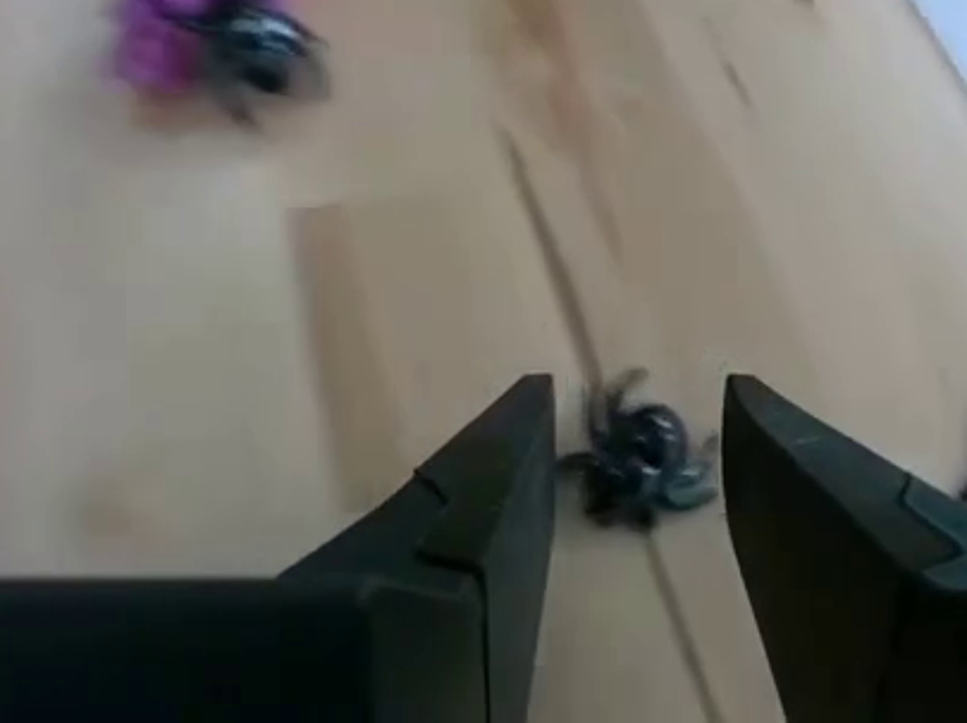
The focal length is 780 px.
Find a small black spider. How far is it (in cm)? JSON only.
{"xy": [259, 44], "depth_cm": 14.6}
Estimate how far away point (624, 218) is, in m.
0.152
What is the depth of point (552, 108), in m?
0.163
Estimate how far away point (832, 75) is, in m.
0.180
